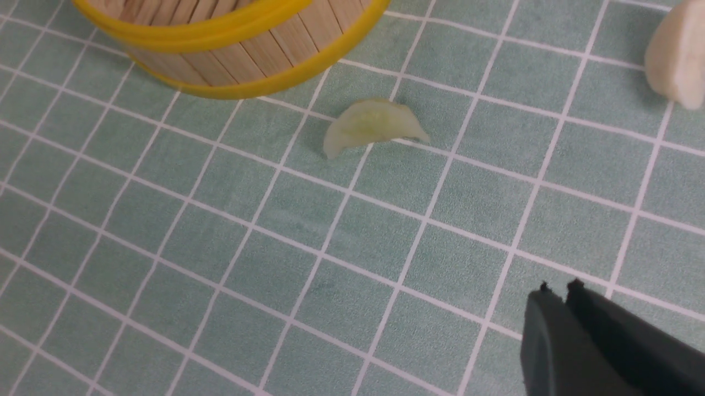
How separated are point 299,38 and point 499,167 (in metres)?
0.14

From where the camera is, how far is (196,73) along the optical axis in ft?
1.01

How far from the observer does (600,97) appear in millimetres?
275

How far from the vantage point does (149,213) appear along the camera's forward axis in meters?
0.32

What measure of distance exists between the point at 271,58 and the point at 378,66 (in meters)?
0.07

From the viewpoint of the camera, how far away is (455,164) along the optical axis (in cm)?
28.2

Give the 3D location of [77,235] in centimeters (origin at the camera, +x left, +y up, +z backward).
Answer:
(18.7, -1.9, -33.0)

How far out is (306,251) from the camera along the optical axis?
0.29m

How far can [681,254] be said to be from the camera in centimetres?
24.2

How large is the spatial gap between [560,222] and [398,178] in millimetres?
90

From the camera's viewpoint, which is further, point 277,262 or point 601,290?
point 277,262

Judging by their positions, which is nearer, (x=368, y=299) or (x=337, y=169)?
(x=368, y=299)

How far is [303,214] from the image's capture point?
0.970ft

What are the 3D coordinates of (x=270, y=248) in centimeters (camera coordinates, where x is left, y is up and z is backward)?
(5.5, -2.4, -29.4)

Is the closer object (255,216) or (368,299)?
(368,299)

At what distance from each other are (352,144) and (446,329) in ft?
0.39

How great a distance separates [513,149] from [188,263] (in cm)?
20.3

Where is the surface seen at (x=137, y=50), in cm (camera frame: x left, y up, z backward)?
(13.4, 9.3, -29.9)

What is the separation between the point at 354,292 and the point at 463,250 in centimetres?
6.3

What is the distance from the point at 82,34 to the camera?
383 millimetres

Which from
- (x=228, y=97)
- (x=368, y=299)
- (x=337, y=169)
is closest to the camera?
(x=368, y=299)

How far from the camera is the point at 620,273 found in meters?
0.25

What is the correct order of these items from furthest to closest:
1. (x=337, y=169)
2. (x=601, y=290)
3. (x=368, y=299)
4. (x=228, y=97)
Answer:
(x=228, y=97) → (x=337, y=169) → (x=368, y=299) → (x=601, y=290)
